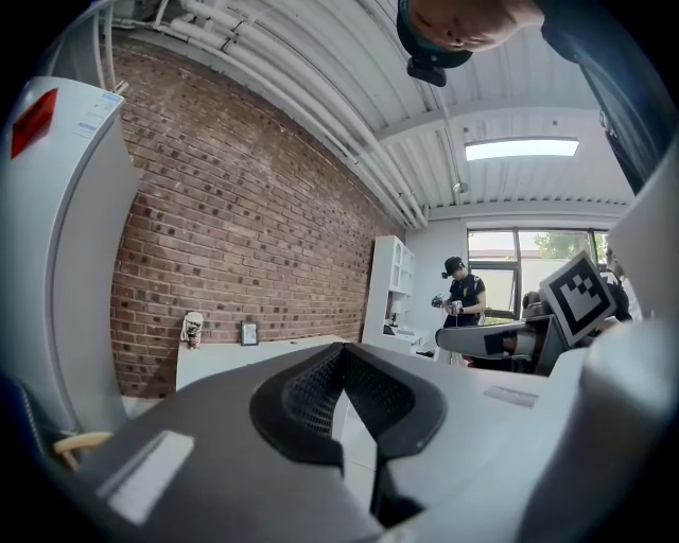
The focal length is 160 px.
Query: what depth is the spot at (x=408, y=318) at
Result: approx. 2510 mm
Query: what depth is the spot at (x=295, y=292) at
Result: approx. 1168 mm
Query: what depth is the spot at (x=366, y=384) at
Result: approx. 81 mm
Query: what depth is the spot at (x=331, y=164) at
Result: approx. 1394 mm
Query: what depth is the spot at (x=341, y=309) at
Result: approx. 1565 mm
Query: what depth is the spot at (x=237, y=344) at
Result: approx. 818 mm
